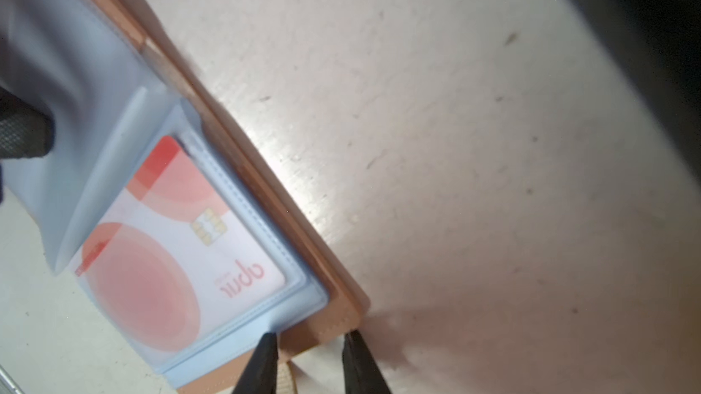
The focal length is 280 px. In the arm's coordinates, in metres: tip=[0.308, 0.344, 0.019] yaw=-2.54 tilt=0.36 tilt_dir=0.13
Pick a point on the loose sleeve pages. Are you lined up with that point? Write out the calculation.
Loose sleeve pages: at (66, 108)
Going straight down, the gripper lands at: (308, 344)
Gap right in the image ~ -0.084 m
Gap up in the image ~ 0.071 m
Image right, in the arm's axes = (cos(yaw), sin(yaw)) = (cos(-2.54), sin(-2.54)) = (-0.824, -0.566)
Image up, in the arm's axes = (-sin(yaw), cos(yaw)) = (0.566, -0.824)
Move = gap right * image right + gap up * image up = -0.084 * (-0.824, -0.566) + 0.071 * (0.566, -0.824) = (0.109, -0.011) m
Target = tip + move = (0.308, 0.344) + (0.109, -0.011) = (0.417, 0.333) m
Distance to move = sqrt(0.109**2 + (-0.011)**2) = 0.110 m
Lined up (within 0.02 m)? 0.110 >= 0.02, so no
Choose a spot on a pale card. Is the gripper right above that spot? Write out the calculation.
Pale card: at (184, 248)
Going straight down, the gripper lands at: (308, 344)
Gap right in the image ~ -0.040 m
Gap up in the image ~ 0.030 m
Image right, in the arm's axes = (cos(yaw), sin(yaw)) = (cos(-2.54), sin(-2.54)) = (-0.824, -0.566)
Image up, in the arm's axes = (-sin(yaw), cos(yaw)) = (0.566, -0.824)
Move = gap right * image right + gap up * image up = -0.040 * (-0.824, -0.566) + 0.030 * (0.566, -0.824) = (0.050, -0.002) m
Target = tip + move = (0.308, 0.344) + (0.050, -0.002) = (0.358, 0.342) m
Distance to move = sqrt(0.050**2 + (-0.002)**2) = 0.050 m
Lined up (within 0.02 m)? 0.050 >= 0.02, so no
